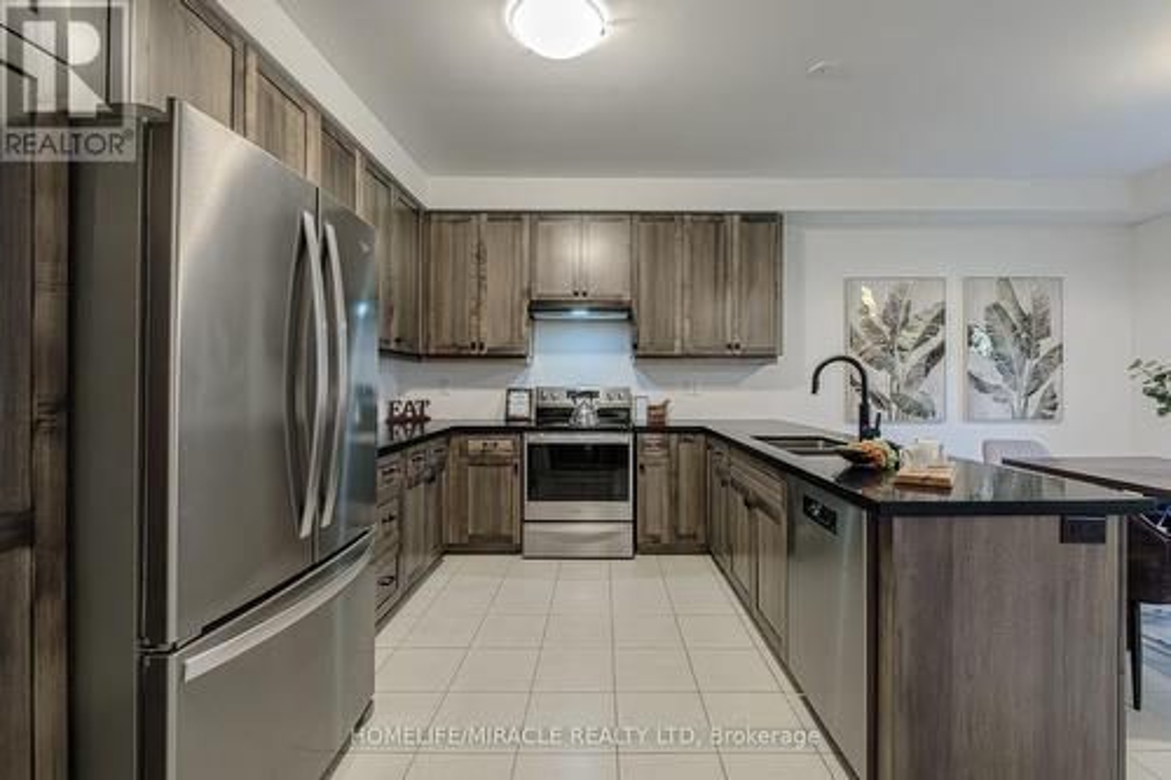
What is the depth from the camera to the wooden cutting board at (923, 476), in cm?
192.3
